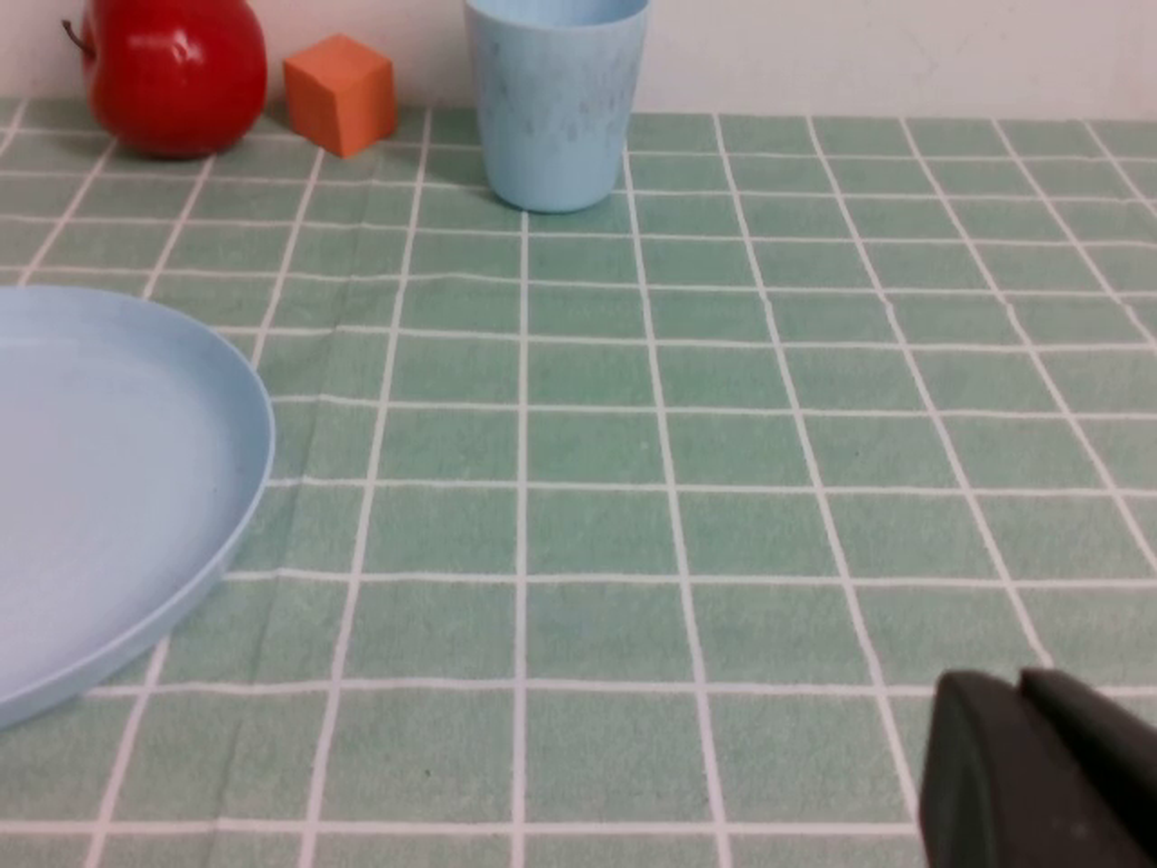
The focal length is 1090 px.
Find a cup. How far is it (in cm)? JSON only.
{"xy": [555, 62], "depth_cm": 44.6}
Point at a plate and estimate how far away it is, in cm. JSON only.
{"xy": [134, 416], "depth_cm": 37.2}
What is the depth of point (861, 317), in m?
0.45
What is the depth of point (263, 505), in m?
0.34
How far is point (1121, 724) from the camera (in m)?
0.10
